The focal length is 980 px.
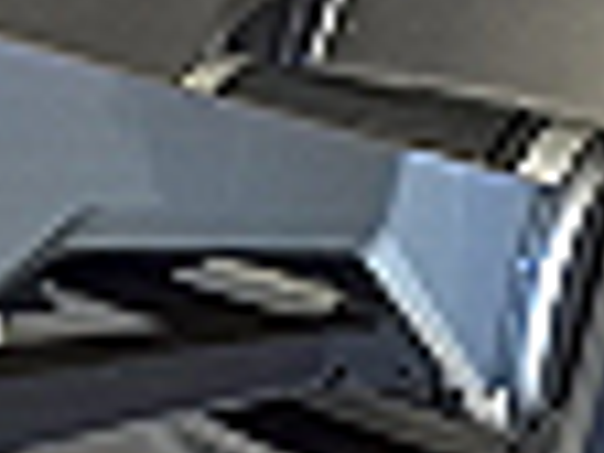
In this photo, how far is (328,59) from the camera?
508mm

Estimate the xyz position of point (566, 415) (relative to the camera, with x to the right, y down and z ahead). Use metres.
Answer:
(0.100, 0.072, 0.359)

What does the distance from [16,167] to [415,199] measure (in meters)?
0.149

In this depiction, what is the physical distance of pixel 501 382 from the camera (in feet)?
1.083

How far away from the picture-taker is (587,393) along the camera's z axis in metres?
0.352

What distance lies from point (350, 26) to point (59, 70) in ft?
1.176

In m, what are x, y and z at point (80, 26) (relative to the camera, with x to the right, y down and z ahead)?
(-0.119, -0.109, 0.555)

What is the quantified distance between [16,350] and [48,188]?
0.047m

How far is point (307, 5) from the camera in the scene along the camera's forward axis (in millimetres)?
497

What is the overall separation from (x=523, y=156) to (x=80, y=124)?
21.7 centimetres

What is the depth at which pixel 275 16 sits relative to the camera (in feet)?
1.618

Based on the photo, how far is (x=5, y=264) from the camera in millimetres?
155

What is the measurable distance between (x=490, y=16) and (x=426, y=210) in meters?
0.211

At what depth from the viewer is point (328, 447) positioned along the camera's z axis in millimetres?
445

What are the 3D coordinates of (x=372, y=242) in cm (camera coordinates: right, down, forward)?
(1.9, 0.5, 26.5)

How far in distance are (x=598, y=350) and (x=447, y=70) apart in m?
0.176

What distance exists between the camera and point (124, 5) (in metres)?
0.542

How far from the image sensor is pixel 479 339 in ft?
1.038
